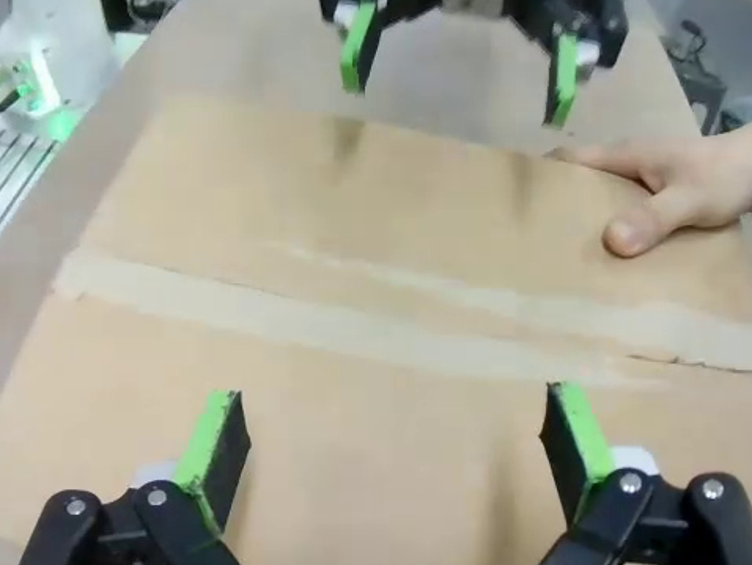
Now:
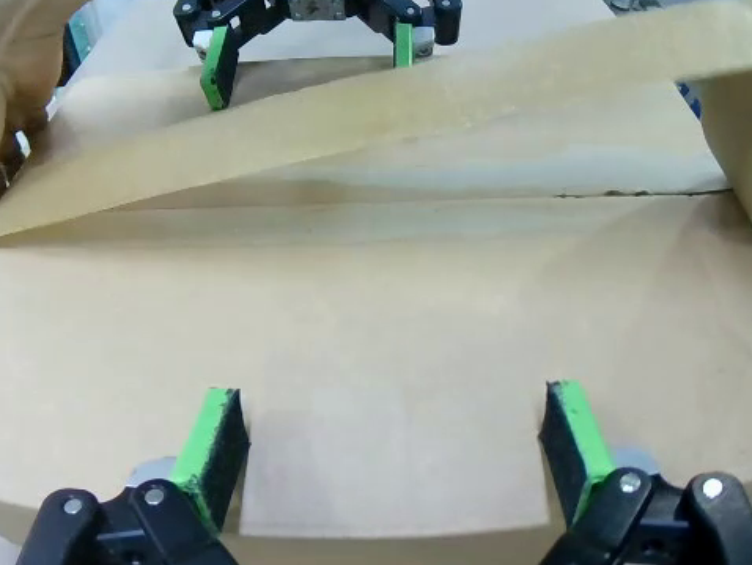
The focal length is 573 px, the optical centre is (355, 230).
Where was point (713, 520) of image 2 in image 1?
on the gripper
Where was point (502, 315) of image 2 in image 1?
hidden
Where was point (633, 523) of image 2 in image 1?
on the gripper
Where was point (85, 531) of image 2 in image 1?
on the gripper
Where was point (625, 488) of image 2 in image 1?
on the gripper
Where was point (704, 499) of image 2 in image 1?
on the gripper
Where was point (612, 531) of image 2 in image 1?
on the gripper
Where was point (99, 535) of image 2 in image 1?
on the gripper
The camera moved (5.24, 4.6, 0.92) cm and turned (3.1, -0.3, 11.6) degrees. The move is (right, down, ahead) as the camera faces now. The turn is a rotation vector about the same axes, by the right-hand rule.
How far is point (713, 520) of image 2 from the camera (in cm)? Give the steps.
Match in image 1: it moves with the camera, so can't triangulate
Estimated depth ~ 7.6 cm
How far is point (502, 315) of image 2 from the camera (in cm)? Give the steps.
Match in image 1: hidden, so can't triangulate
Estimated depth ~ 19.4 cm
